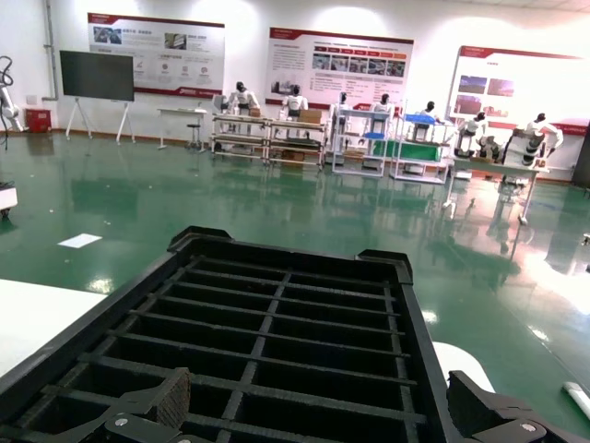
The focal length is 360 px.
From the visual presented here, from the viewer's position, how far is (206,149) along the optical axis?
264.58 inches

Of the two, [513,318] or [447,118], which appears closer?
[513,318]

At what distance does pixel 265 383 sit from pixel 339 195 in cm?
458.9

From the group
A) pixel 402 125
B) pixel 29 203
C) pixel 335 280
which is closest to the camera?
pixel 335 280

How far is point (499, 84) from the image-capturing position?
621.5cm

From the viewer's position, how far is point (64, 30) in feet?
21.321

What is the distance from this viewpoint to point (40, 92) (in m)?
6.634

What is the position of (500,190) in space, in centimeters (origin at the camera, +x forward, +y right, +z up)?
(619.7, 351.0, 57.5)

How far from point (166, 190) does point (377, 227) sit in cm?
248.7

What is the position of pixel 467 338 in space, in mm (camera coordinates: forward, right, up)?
(1969, 938, -627)

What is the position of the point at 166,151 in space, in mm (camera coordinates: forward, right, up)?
(6539, -2369, 1307)

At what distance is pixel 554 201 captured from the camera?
18.687 ft

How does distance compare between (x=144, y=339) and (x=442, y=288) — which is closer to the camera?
(x=144, y=339)

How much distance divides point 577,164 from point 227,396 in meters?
8.179

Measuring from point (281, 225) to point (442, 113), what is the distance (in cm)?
442.8

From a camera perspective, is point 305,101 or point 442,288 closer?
point 442,288

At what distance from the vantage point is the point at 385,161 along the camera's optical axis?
6.244 metres

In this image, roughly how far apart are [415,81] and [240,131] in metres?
3.223

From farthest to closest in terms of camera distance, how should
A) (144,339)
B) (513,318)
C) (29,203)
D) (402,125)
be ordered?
1. (402,125)
2. (29,203)
3. (513,318)
4. (144,339)

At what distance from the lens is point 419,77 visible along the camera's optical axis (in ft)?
20.785

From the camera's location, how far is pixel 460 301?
238.1 cm

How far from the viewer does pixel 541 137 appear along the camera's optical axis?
13.948 feet

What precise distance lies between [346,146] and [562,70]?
3838mm
